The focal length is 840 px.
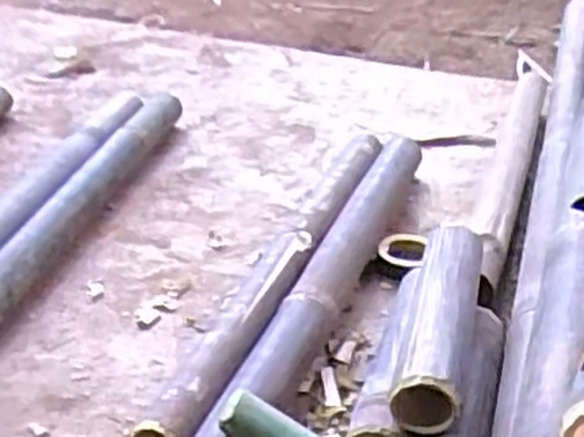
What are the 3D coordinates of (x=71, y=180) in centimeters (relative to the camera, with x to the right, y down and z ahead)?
(-27.2, -4.7, 104.5)

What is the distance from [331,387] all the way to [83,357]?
0.252 m

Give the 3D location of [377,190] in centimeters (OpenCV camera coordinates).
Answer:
(10.5, -3.5, 103.5)

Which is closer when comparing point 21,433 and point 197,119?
point 21,433

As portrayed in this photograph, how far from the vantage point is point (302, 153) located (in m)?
1.241

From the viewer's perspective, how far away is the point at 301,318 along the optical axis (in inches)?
33.47

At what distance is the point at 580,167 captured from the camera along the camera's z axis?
0.981 meters

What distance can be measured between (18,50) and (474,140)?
0.830 metres

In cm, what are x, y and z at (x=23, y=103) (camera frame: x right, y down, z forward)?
(-42.8, -18.4, 135.6)

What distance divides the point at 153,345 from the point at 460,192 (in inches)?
19.85

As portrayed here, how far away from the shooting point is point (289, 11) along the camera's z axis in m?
2.184

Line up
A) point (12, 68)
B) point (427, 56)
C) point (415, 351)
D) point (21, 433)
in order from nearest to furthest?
1. point (415, 351)
2. point (21, 433)
3. point (12, 68)
4. point (427, 56)

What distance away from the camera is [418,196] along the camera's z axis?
3.747ft

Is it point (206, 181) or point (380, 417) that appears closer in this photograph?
point (380, 417)

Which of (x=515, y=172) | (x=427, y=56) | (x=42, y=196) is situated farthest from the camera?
(x=427, y=56)

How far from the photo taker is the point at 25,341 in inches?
34.52

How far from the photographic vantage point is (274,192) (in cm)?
116.0

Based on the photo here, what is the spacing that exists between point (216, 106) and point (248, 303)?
0.599 metres

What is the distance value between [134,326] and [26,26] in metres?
0.915

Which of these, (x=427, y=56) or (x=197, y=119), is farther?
(x=427, y=56)

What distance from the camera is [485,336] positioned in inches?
31.37

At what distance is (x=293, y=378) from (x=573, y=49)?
102.8 centimetres

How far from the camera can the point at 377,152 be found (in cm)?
114.7
